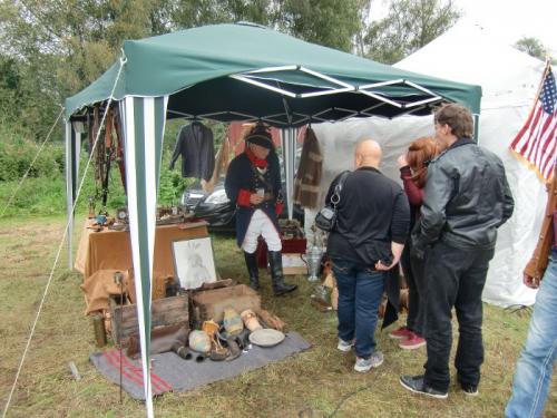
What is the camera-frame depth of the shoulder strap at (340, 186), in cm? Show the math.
Edges: (346, 170), (332, 207)
Real size across the view ≈ 26.3 cm
Size in pixels = sqrt((346 - 332)^2 + (207 - 170)^2) = 40 px
Focal length ≈ 430 px
Depth = focal length * real size / size in pixels = 430 * 26.3 / 40 = 282.7 cm
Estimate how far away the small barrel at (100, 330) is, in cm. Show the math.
Edges: (97, 313), (101, 347)
Real size across the view ≈ 26.8 cm
Size in pixels = sqrt((101 - 97)^2 + (347 - 313)^2) = 34 px
Depth = focal length * real size / size in pixels = 430 * 26.8 / 34 = 338.9 cm
